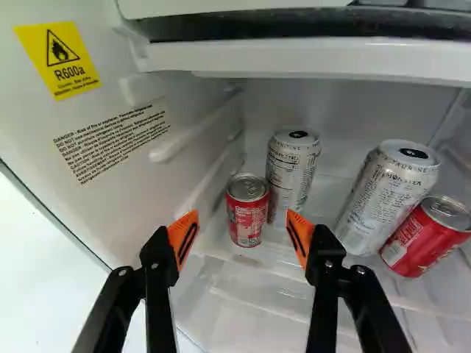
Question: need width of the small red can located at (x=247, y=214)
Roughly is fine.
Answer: around 2 inches

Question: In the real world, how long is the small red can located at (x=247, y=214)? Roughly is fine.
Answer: around 4 inches

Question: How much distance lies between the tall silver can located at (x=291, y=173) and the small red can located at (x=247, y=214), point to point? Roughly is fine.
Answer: around 3 inches

